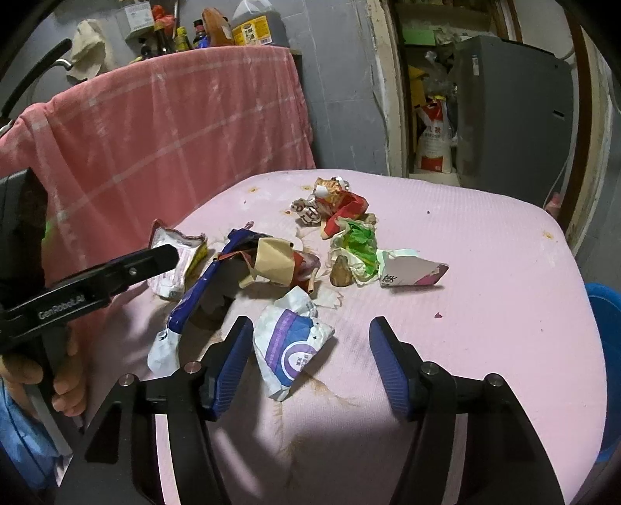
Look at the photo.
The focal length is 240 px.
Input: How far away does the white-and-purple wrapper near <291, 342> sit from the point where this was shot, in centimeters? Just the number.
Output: 9.9
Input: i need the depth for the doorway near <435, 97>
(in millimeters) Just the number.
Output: 1084
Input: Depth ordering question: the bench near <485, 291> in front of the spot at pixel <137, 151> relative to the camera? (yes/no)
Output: yes
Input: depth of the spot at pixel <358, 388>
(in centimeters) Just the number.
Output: 9.9
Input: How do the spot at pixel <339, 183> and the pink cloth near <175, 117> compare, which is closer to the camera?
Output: spot at pixel <339, 183>
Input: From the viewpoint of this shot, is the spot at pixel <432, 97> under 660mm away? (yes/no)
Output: no
